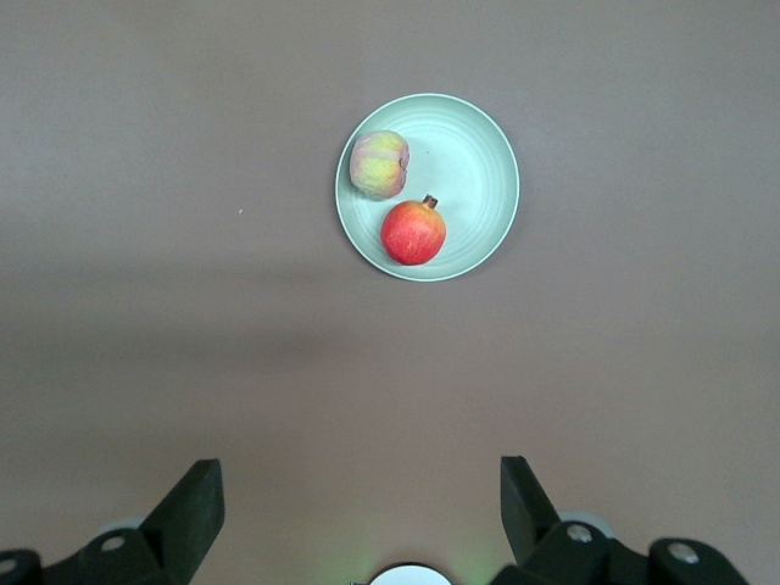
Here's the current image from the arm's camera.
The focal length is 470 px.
- Find the true width of the red fruit. (in inches)
- roughly 3.0 inches
- Check whether the plate located at (461, 157) measures more than 6 inches from side to side.
- yep
- How far would I have to move to get from the red fruit located at (412, 234) to the plate located at (461, 157) in a straight line, in inches?
- roughly 5.1 inches
- Range to the plate located at (461, 157), in inches?
- roughly 23.2 inches
- So how far away from us is the red fruit in this picture, in inches?
- roughly 21.2 inches
